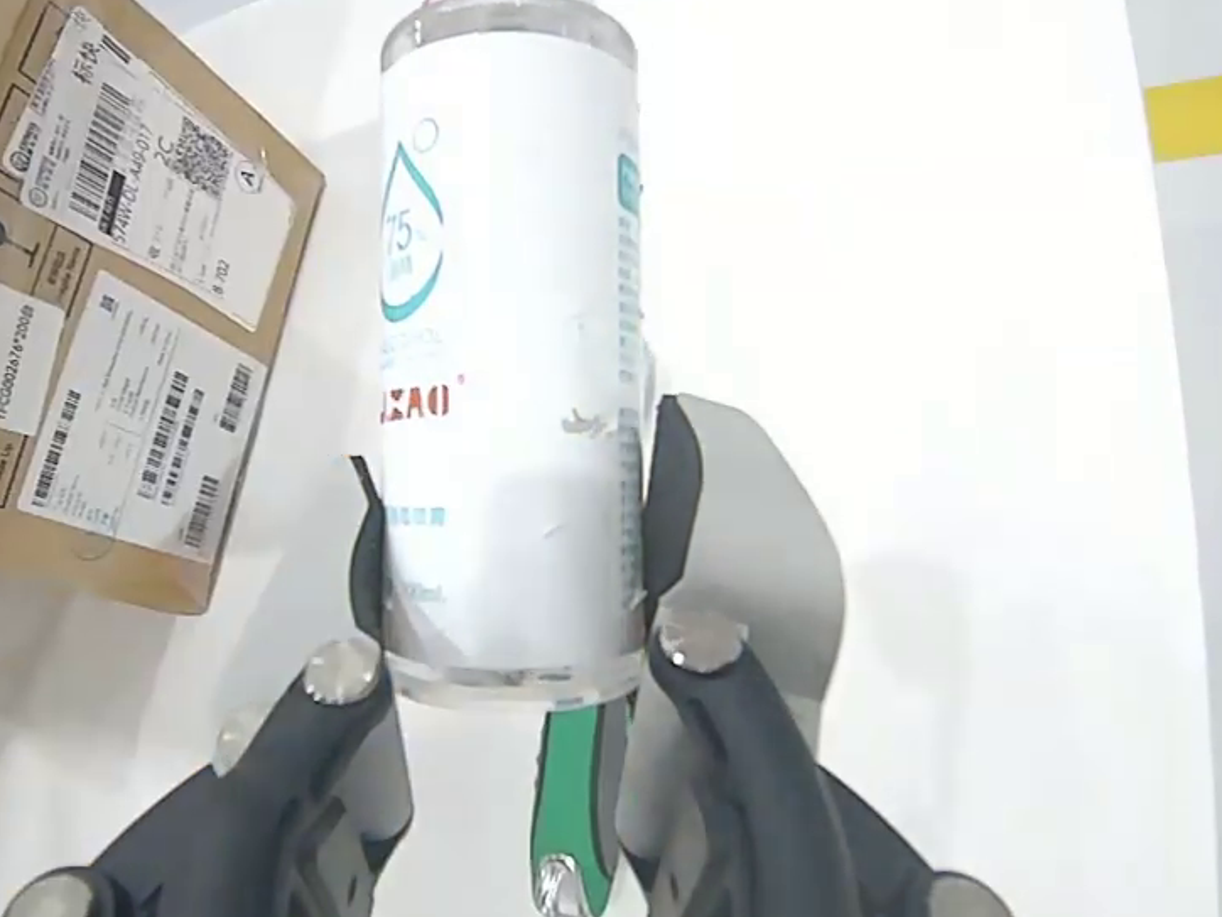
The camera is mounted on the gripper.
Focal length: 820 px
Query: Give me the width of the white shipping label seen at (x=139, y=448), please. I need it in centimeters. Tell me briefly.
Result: That'd be about 8.6 centimetres.
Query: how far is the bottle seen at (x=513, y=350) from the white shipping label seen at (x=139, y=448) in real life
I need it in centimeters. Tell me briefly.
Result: About 28.7 centimetres, straight-line.
